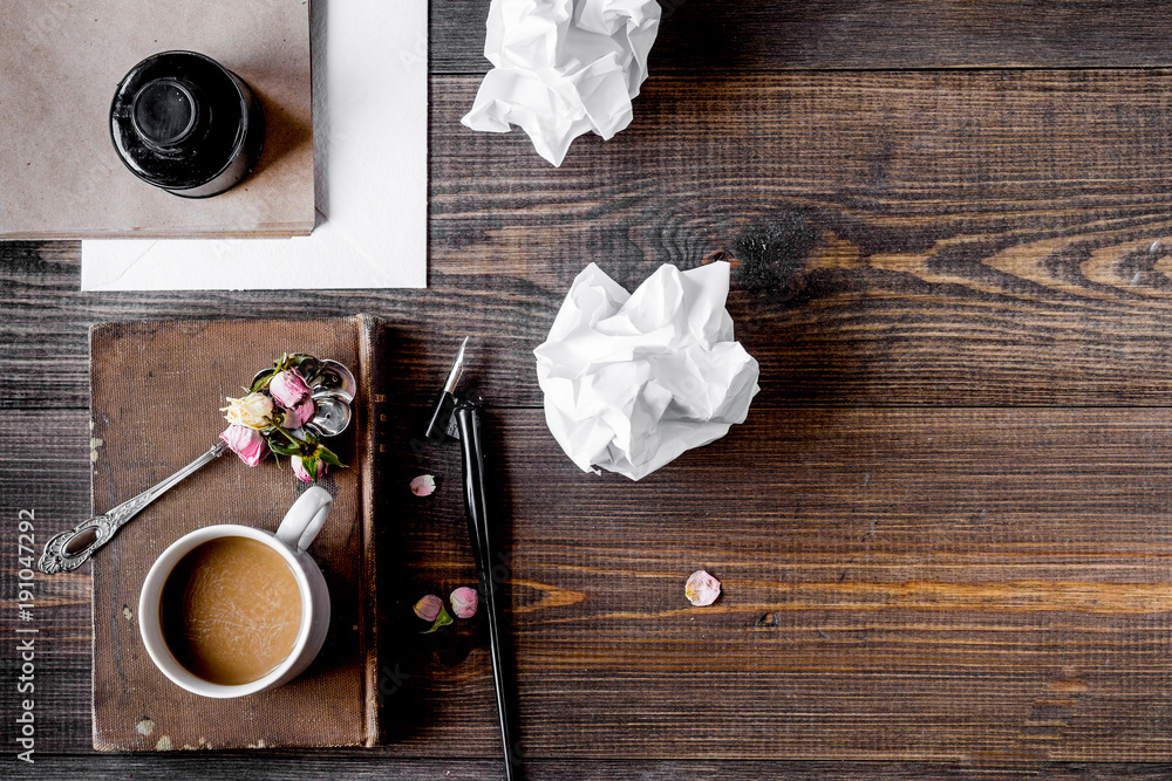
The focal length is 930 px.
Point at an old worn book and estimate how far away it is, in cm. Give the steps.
Pixel: (164, 439)
Endpoints: (206, 323), (245, 745)
Apparent size = √((245 - 206)² + (745 - 323)²) = 424 px
Real size ≈ 19.3 cm
Depth = focal length × real size / apparent size = 930 × 19.3 / 424 = 42.3 cm
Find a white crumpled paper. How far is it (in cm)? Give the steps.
Pixel: (644, 368)
Endpoints: (552, 431), (726, 312)
Apparent size = √((726 - 552)² + (431 - 312)²) = 211 px
Real size ≈ 9.2 cm
Depth = focal length × real size / apparent size = 930 × 9.2 / 211 = 40.5 cm
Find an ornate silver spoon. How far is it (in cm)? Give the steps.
Pixel: (104, 527)
Endpoints: (36, 567), (353, 379)
Apparent size = √((353 - 36)² + (567 - 379)²) = 369 px
Real size ≈ 16.6 cm
Depth = focal length × real size / apparent size = 930 × 16.6 / 369 = 41.8 cm
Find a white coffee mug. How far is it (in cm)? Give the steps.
Pixel: (302, 573)
Endpoints: (157, 666), (333, 500)
Apparent size = √((333 - 157)² + (666 - 500)²) = 242 px
Real size ≈ 10.0 cm
Depth = focal length × real size / apparent size = 930 × 10.0 / 242 = 38.4 cm
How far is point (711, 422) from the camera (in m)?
0.416
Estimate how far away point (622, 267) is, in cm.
43.9
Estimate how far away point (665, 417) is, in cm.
41.4
